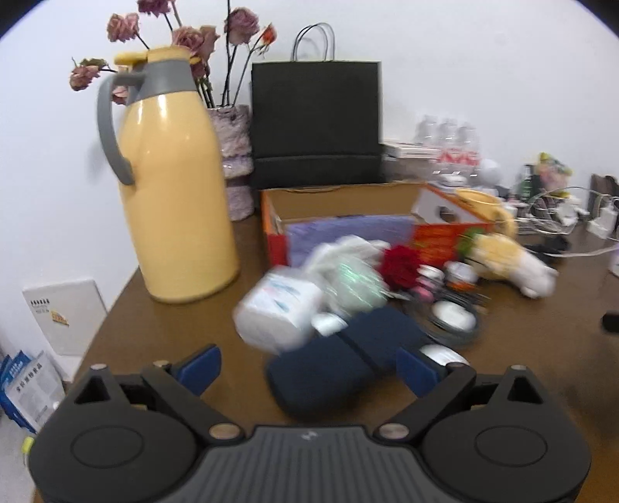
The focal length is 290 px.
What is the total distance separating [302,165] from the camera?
1.734 feet

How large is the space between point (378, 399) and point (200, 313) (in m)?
0.217

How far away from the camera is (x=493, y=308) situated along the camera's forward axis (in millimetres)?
298

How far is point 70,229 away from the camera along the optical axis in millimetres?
608

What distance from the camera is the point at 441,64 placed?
51.0 centimetres

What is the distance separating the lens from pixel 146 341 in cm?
27.5

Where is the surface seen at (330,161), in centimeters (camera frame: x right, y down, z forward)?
(4.0, -23.0, 52.9)

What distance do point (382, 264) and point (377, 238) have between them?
29mm

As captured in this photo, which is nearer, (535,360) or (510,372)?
(510,372)

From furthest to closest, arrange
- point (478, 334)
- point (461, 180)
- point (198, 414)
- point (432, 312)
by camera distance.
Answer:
point (461, 180) → point (432, 312) → point (478, 334) → point (198, 414)

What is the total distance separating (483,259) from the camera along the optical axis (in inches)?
12.28

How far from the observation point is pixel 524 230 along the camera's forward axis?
20.12 inches

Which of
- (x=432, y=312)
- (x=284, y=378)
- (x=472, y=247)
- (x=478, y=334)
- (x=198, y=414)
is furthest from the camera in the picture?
(x=472, y=247)

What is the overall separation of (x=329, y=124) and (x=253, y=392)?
48.0cm

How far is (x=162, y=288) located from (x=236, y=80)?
452 millimetres

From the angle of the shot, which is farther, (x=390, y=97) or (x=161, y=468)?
(x=390, y=97)

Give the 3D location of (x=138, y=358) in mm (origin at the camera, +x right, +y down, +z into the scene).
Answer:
(-177, 83, 252)

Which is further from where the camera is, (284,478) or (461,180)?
(461,180)

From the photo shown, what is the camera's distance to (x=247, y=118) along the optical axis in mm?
478

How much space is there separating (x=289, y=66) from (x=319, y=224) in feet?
1.218

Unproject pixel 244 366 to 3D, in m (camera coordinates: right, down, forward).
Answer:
(-0.060, 0.080, 0.250)

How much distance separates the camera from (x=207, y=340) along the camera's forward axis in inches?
10.94

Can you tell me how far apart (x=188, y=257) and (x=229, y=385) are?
16.2 cm
